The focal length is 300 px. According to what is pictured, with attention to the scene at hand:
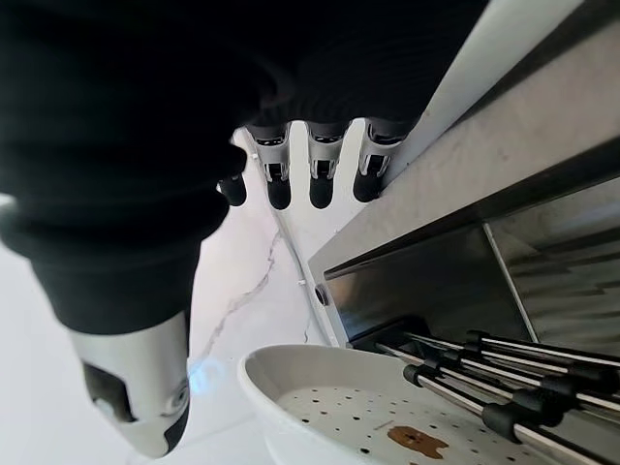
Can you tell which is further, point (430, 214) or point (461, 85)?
point (430, 214)

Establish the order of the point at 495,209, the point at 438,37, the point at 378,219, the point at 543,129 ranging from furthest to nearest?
the point at 378,219
the point at 495,209
the point at 543,129
the point at 438,37

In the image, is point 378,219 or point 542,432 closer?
point 542,432

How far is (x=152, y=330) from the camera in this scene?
6.9 cm

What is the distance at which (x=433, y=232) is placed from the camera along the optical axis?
0.697 feet

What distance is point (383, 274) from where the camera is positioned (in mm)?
267

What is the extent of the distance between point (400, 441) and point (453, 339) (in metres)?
0.164

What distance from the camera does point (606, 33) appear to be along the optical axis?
2.54 inches

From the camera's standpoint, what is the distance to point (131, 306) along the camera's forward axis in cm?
6.3

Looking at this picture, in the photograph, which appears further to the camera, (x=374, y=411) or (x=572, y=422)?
(x=374, y=411)

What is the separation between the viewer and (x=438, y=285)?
0.853 ft

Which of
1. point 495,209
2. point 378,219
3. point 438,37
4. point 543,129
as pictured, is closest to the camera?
point 438,37

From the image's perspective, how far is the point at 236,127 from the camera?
6.1cm

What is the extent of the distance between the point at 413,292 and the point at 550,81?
8.16 inches

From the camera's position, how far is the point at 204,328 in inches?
20.32

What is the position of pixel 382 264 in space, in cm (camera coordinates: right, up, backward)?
(7.6, -1.5, -26.5)

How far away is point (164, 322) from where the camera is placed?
71mm

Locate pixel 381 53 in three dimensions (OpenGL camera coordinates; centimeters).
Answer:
(1.7, 3.9, -6.2)

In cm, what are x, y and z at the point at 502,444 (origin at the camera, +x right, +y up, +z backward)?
(7.7, -7.3, -11.4)

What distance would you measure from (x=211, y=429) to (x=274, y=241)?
1.063 feet

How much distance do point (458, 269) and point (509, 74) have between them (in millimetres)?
203

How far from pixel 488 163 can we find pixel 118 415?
0.133 metres

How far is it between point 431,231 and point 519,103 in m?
0.108
